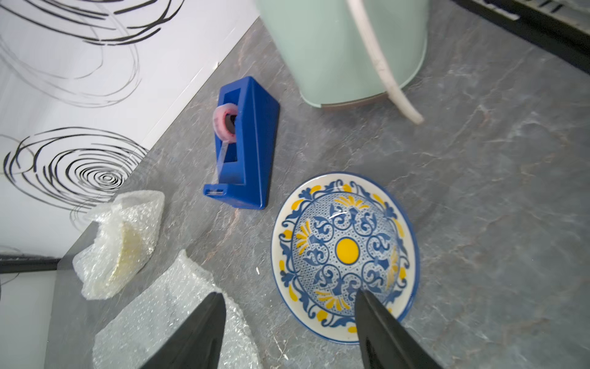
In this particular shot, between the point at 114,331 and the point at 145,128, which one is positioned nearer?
the point at 114,331

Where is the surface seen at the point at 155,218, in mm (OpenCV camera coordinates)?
(-247, 60, 381)

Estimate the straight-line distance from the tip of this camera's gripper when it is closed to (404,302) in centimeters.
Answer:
8.8

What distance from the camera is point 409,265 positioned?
0.458 ft

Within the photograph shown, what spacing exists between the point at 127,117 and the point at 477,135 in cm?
62.9

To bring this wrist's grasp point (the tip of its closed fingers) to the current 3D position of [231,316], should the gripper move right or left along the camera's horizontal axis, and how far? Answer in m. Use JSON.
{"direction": "left", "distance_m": 0.077}

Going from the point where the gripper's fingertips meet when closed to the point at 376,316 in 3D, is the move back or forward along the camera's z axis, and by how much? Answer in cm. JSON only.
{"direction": "back", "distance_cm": 1.9}

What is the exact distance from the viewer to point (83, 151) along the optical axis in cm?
50.2

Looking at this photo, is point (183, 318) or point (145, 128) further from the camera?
point (145, 128)

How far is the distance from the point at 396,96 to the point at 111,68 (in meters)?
0.523

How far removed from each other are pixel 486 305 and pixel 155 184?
1.796 ft

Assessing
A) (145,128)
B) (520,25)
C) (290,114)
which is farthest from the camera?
(145,128)

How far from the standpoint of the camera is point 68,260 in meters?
0.646

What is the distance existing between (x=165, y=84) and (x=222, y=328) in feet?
1.690

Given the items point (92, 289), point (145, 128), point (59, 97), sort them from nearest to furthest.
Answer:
1. point (92, 289)
2. point (59, 97)
3. point (145, 128)

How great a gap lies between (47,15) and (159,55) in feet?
0.495

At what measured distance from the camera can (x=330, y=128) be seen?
0.256 meters

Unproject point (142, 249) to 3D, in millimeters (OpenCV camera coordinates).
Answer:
(-274, 114, 384)

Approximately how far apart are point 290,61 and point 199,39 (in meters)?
0.334

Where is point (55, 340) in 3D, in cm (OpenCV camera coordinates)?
(-63.1, 39.4, 55.4)

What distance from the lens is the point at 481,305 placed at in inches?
6.04

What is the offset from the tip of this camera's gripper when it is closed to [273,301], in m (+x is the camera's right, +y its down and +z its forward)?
(-0.019, 0.079, 0.149)

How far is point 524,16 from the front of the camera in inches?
7.00

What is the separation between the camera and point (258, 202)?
0.879ft

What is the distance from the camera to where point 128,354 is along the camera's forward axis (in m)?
0.368

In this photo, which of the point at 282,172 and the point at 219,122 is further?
the point at 282,172

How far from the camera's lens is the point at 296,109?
293 millimetres
